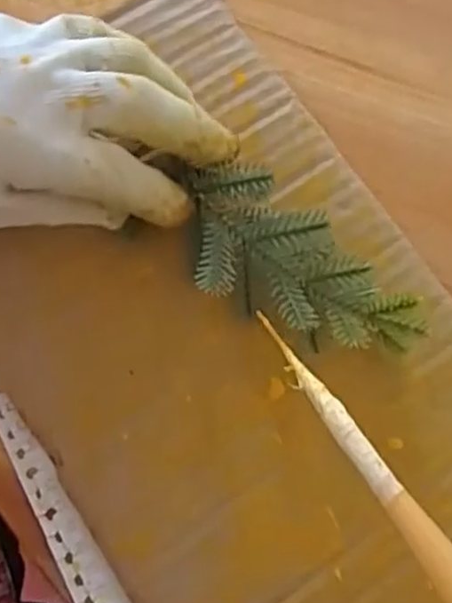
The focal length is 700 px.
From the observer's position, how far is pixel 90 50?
0.236 meters

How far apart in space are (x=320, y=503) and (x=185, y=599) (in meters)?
0.060

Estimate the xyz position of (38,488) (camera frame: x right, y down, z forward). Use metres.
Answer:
(-0.072, 0.071, 0.278)

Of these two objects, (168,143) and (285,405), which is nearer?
(168,143)

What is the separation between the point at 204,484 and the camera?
273mm

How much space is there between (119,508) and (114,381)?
4.6cm

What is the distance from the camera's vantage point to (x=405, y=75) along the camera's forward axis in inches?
12.09

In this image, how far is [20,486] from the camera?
10.94 inches

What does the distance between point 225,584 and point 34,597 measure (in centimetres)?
34.6

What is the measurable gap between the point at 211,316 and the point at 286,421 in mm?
49

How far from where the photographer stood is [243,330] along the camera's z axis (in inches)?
11.05

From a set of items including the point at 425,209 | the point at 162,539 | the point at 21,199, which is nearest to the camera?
the point at 21,199

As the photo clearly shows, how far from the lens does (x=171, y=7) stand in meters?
0.302

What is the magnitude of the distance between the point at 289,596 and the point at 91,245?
0.492 ft

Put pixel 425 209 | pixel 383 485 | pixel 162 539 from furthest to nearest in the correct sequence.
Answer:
1. pixel 425 209
2. pixel 162 539
3. pixel 383 485

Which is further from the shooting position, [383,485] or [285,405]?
[285,405]

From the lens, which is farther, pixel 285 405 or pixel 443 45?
pixel 443 45

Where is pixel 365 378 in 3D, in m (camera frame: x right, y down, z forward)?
(0.053, 0.029, 0.277)

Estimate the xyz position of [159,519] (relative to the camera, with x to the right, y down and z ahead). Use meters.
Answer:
(-0.025, 0.080, 0.270)

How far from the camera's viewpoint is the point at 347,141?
306 mm

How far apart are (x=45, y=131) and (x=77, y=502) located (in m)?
0.140

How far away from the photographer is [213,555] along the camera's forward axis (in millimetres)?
271

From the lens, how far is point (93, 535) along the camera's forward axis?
273 mm
